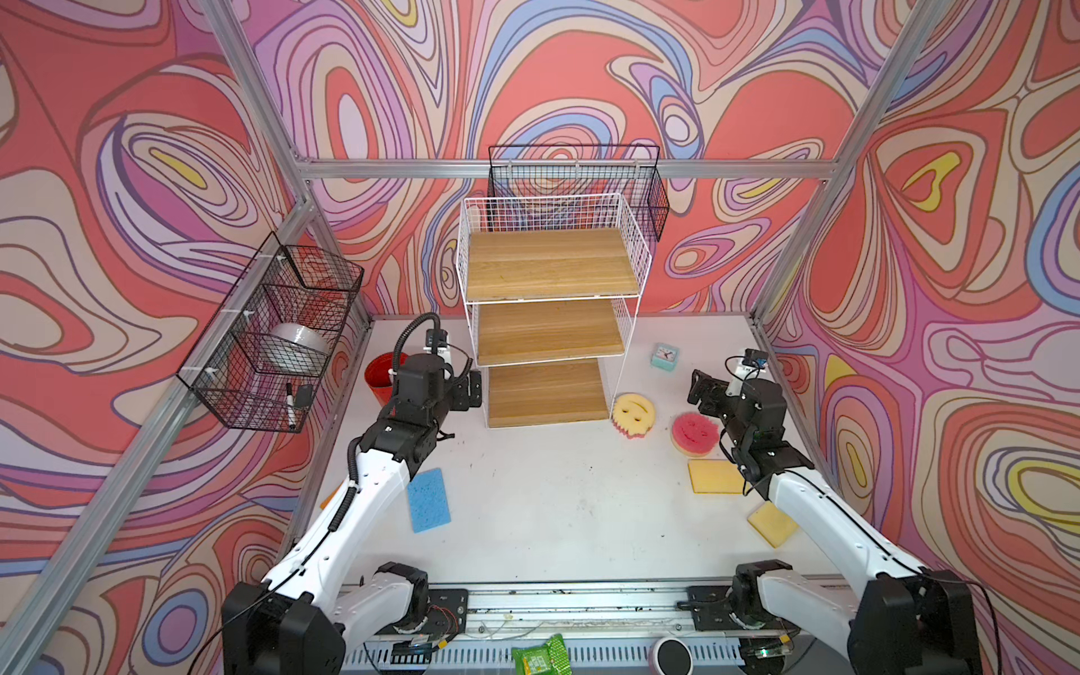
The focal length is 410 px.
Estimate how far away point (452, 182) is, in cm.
97.2
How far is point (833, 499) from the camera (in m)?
0.527
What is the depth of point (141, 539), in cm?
56.7
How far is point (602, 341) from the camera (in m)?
0.841
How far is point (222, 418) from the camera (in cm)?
67.1
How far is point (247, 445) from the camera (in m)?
0.779
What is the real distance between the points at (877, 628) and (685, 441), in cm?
53.7
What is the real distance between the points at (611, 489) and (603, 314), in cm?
38.2
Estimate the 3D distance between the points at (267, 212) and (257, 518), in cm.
60.9
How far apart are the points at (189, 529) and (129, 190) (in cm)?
50.1
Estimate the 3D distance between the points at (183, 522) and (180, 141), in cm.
58.9
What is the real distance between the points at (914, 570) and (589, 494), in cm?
55.5
